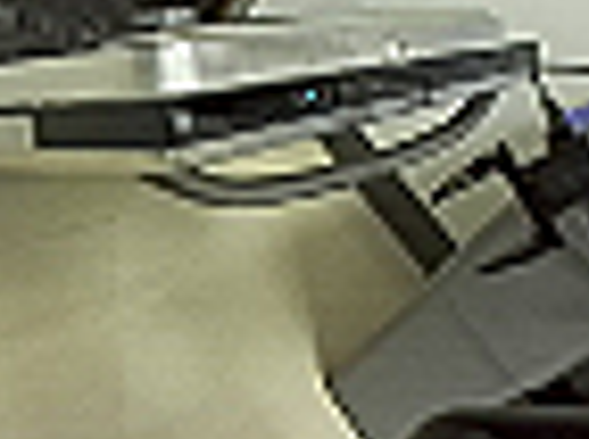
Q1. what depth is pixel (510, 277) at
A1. 104.9cm

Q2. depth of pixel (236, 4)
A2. 132.2cm

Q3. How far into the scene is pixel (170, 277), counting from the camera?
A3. 133.4cm

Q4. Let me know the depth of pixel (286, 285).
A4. 147.5cm

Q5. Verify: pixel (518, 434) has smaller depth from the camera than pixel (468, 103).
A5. yes

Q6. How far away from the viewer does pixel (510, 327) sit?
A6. 107.4cm

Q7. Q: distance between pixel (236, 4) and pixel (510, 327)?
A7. 71.9cm

